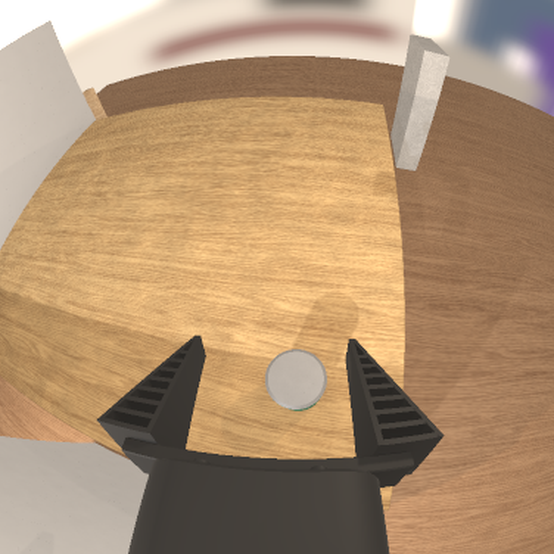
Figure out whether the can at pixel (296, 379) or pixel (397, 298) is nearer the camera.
Going with the can at pixel (296, 379).
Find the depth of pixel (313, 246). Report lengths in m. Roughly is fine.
The depth is 0.53m.
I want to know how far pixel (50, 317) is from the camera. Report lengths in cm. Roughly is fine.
I'd estimate 52cm.
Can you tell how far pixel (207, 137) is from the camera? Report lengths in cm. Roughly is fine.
It's about 75cm away.
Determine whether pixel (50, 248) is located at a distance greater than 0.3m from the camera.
yes
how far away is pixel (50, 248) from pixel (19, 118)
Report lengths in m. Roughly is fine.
Looks like 0.59m.
